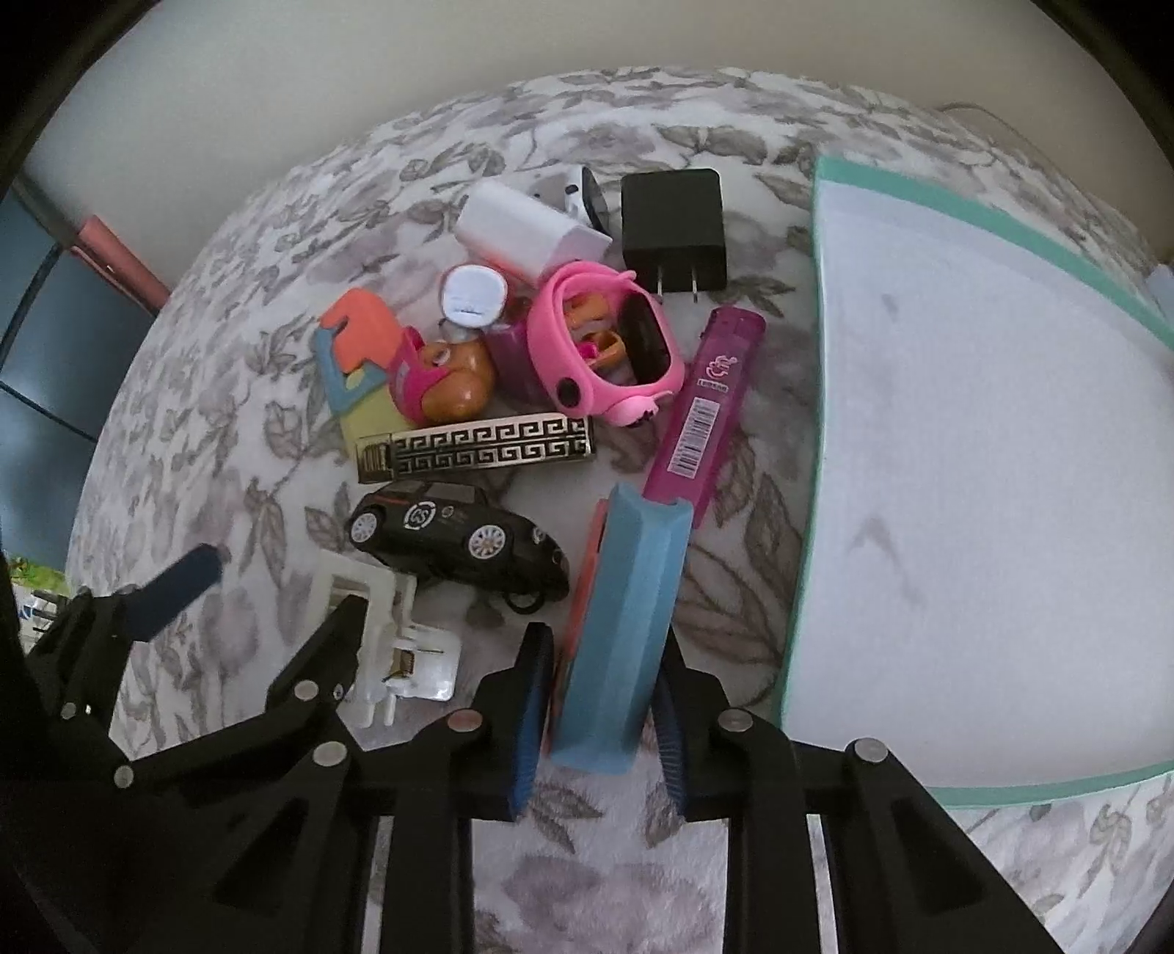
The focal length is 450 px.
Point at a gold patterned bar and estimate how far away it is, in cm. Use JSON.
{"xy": [527, 439], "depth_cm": 13.2}
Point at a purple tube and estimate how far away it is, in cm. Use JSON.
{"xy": [703, 419], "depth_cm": 13.3}
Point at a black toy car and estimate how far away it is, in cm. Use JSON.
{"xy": [422, 528], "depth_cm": 11.9}
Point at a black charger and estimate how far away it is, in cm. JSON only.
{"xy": [674, 230], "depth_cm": 14.1}
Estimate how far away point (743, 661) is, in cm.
12.1
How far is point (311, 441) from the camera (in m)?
0.186
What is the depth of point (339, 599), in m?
0.125
